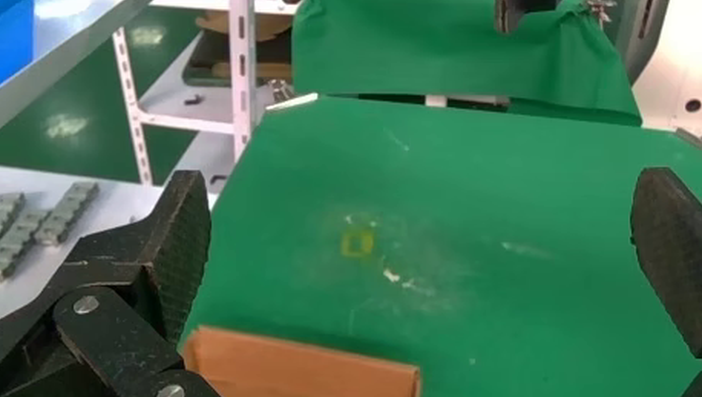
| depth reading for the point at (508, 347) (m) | 0.6 |
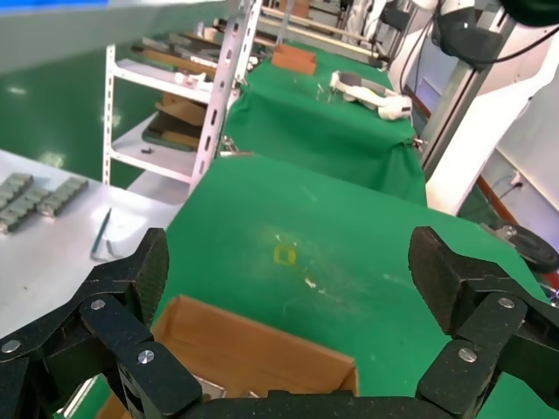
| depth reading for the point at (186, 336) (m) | 0.4 |
